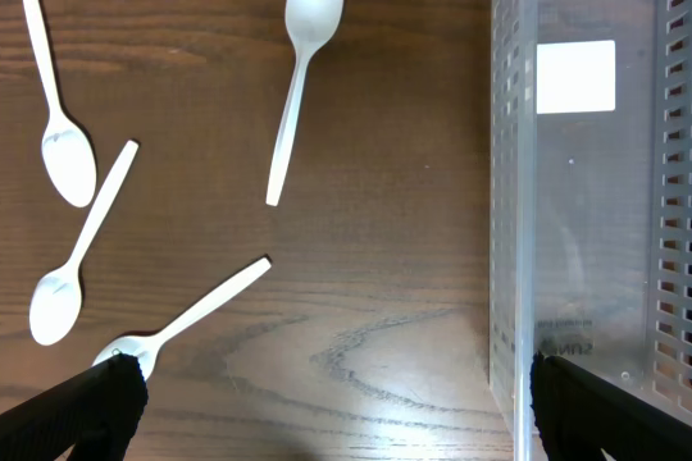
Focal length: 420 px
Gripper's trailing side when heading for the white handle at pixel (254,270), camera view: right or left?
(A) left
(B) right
(B)
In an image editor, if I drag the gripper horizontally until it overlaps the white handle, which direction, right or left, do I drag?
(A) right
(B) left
(B)
